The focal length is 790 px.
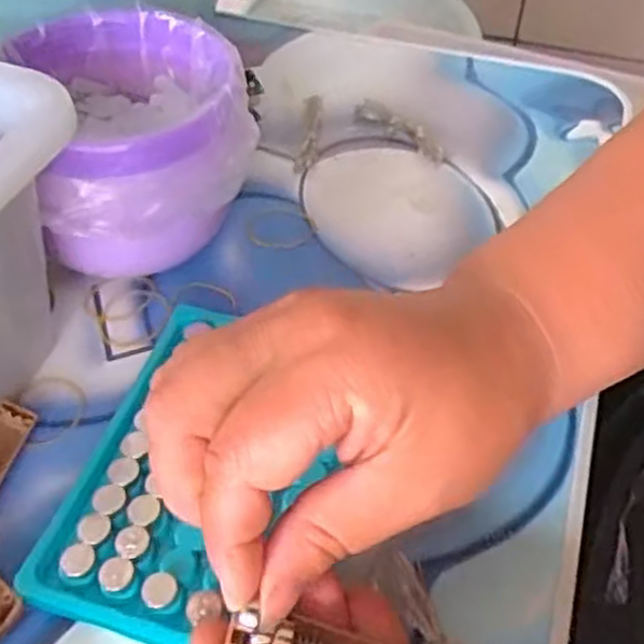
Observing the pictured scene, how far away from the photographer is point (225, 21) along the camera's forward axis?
1.733 feet

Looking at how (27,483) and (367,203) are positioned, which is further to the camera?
(367,203)

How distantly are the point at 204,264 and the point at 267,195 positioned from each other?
0.211 feet

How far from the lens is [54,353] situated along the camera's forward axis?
1.095 feet

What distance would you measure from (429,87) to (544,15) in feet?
2.89

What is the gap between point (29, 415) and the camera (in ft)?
1.00

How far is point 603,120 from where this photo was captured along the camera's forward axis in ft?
1.52

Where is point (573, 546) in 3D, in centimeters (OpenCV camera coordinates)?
(8.7, 7.8, 27.9)

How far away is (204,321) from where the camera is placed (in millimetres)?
333

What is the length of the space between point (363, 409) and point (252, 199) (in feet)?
0.75

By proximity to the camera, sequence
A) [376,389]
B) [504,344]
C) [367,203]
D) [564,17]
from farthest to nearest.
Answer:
[564,17] > [367,203] > [504,344] > [376,389]

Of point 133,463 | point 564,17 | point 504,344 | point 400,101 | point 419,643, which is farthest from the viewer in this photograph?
point 564,17

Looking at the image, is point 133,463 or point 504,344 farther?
point 133,463

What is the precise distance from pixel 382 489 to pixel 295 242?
0.643ft

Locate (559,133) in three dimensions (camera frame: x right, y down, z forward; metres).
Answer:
(0.137, -0.109, 0.454)

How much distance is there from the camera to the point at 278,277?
0.37 meters

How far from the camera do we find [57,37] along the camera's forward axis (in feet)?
1.14

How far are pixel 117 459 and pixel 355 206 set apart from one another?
191 millimetres

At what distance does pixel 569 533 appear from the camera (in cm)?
28.2

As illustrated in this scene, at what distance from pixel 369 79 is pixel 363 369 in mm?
334

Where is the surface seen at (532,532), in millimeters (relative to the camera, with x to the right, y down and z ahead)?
(75, 75, 286)

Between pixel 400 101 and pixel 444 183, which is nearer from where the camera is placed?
pixel 444 183

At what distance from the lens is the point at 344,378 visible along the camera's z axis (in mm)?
196
